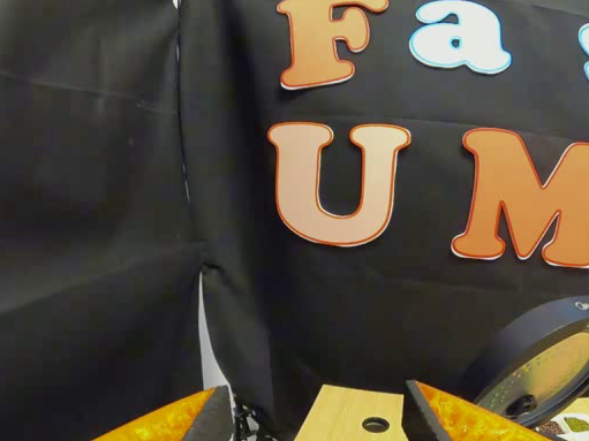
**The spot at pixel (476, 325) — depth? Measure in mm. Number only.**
752

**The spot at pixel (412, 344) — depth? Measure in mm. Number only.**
824

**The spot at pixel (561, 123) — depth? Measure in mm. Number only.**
636

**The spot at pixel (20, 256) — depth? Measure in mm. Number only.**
449

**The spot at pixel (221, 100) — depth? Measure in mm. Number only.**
936

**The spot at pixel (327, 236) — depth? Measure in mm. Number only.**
876

